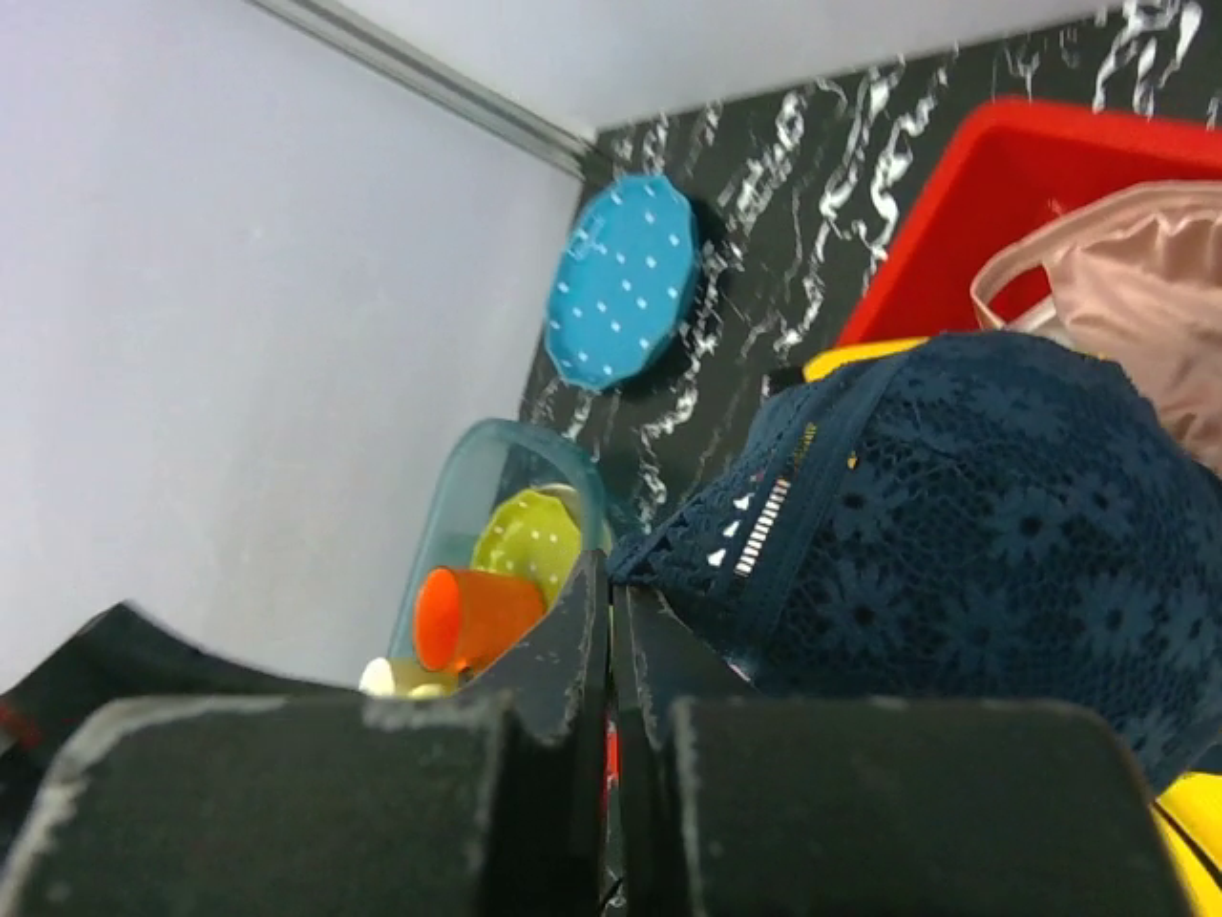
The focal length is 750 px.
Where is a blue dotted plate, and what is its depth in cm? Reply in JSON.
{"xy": [631, 266], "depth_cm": 67.5}
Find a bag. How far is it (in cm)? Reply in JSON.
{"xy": [1131, 262], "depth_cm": 34.0}
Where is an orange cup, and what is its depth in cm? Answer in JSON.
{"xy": [472, 612], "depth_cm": 59.9}
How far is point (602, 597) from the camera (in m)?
0.11
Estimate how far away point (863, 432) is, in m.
0.13
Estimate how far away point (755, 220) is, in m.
0.58
